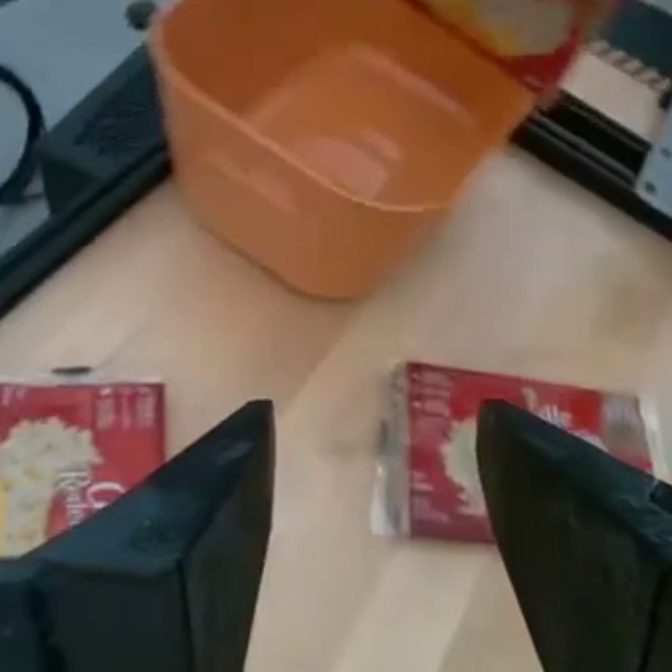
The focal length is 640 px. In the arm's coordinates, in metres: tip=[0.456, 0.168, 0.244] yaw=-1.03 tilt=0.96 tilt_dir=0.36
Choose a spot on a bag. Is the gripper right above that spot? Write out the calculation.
Bag: pixel (50, 464)
Spot straight below the gripper: (220, 636)
Error right in the picture ≈ -0.091 m
Error up in the picture ≈ 0.070 m
Picture right, in the arm's axes = (cos(yaw), sin(yaw)) = (cos(-1.03), sin(-1.03)) = (0.515, -0.857)
Picture up, in the arm's axes = (-sin(yaw), cos(yaw)) = (0.857, 0.515)
Move = error right × picture right + error up × picture up = -0.091 × (0.515, -0.857) + 0.070 × (0.857, 0.515) = (0.013, 0.114) m
New position = tip + move = (0.456, 0.168) + (0.013, 0.114) = (0.469, 0.282) m
Distance to move = √(0.013² + 0.114²) = 0.115 m
Lined up (within 0.02 m)? 0.115 ≥ 0.02, so no
